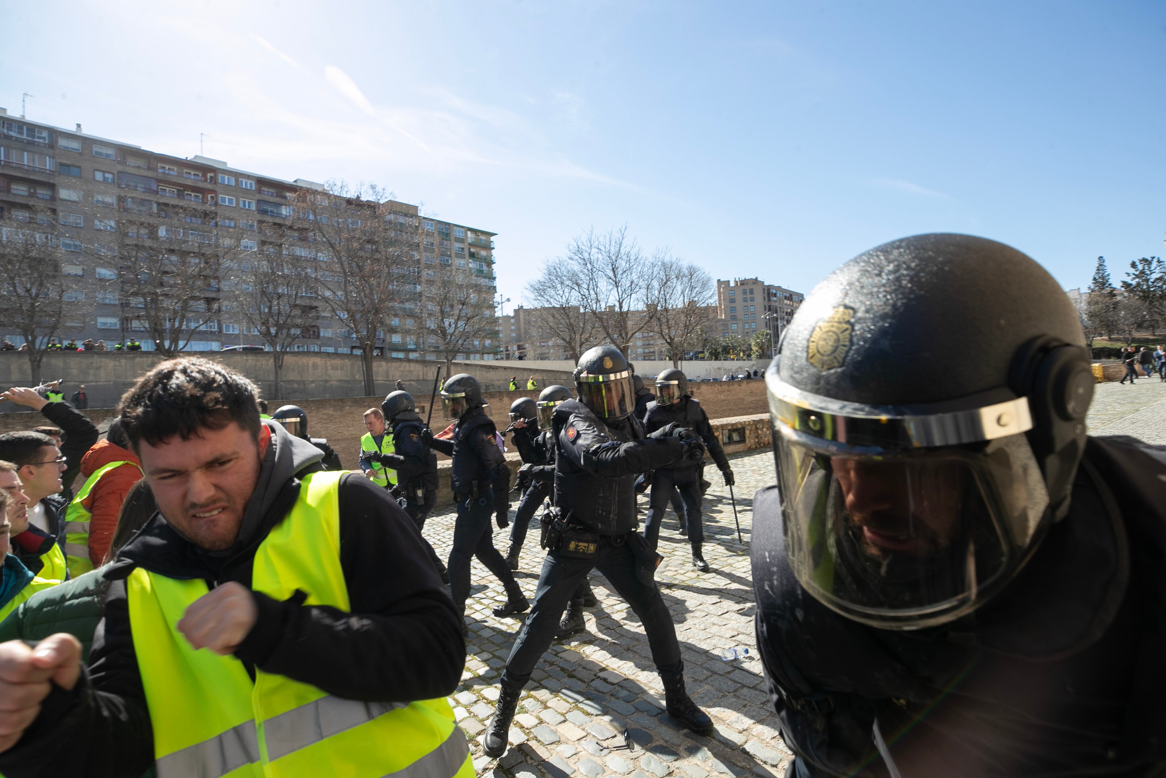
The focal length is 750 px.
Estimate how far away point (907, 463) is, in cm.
127.7
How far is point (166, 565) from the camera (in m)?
1.70
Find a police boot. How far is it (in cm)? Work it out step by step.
Pixel: (500, 723)
Opposite edges: (490, 756), (514, 689)
Apparent span = √((514 − 490)² + (756 − 689)²) = 71 px
Physical span ≈ 29.3 cm
Distance from the camera = focal length × physical span / apparent span = 750 × 29.3 / 71 = 309.5 cm
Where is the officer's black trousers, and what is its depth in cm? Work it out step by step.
Pixel: (566, 587)
Opposite edges: (524, 624), (659, 594)
Apparent span = √((659 − 524)² + (624 − 594)²) = 138 px
Physical span ≈ 58.9 cm
Distance from the camera = focal length × physical span / apparent span = 750 × 58.9 / 138 = 320.1 cm
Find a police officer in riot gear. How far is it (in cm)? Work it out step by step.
Pixel: (602, 531)
Opposite edges: (500, 755), (616, 349)
Apparent span = √((616 − 500)² + (755 − 349)²) = 422 px
Physical span ≈ 183.3 cm
Distance from the camera = focal length × physical span / apparent span = 750 × 183.3 / 422 = 325.8 cm
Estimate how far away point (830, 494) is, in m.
1.38
